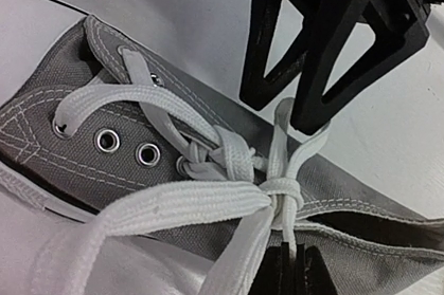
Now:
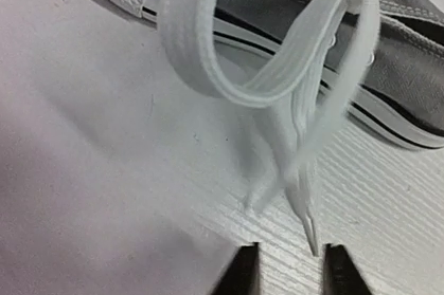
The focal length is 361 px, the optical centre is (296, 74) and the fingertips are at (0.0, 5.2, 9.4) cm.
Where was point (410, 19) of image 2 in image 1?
[331, 213]
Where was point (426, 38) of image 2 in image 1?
[347, 235]
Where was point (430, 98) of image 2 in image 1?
[350, 291]
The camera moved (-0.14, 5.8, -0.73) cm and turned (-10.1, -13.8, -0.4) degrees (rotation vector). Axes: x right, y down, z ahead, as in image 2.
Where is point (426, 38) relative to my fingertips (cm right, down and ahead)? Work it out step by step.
In image 1: (347, 235)
Lens distortion: too large to triangulate
Depth ≈ 14.6 cm
Right of the camera ≈ 5.5 cm
Down from the camera ≈ -1.5 cm
Offset = (right, down, depth) − fingertips = (5.5, -1.5, 14.6) − (0.0, 5.2, 9.4) = (5.5, -6.7, 5.2) cm
Would closing now pinch that exact spot? no
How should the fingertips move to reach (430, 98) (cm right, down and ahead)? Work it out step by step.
In image 1: (350, 291)
Lens distortion: too large to triangulate
Depth ≈ 14.6 cm
Right of the camera ≈ 5.7 cm
Down from the camera ≈ 1.0 cm
Offset = (right, down, depth) − fingertips = (5.7, 1.0, 14.6) − (0.0, 5.2, 9.4) = (5.7, -4.2, 5.2) cm
Would closing now pinch that exact spot? no
